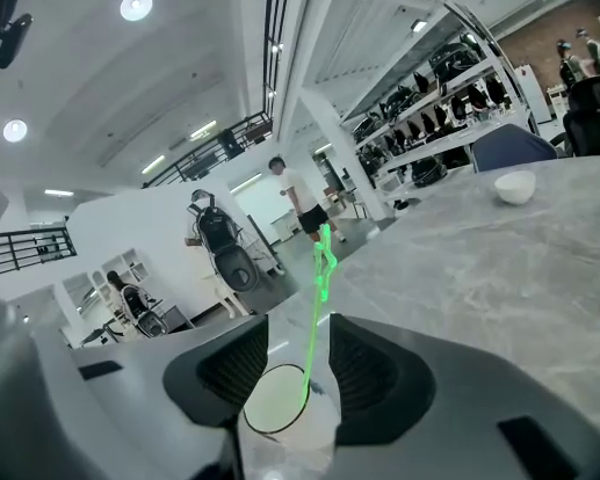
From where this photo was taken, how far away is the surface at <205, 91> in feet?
Approximately 13.0 feet

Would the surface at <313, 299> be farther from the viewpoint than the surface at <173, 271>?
No

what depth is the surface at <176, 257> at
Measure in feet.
Approximately 9.3 feet

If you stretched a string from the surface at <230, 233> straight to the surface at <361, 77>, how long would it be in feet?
Approximately 13.5 feet

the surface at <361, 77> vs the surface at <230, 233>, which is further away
The surface at <361, 77>

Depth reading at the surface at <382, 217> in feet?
Approximately 8.1 feet

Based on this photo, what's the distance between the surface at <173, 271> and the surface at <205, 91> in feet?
Approximately 17.9 feet

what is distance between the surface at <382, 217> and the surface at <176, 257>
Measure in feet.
Approximately 11.7 feet

